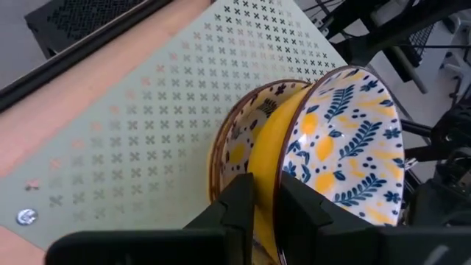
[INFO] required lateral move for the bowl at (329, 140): right
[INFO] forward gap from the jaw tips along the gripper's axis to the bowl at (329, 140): 5.4 cm
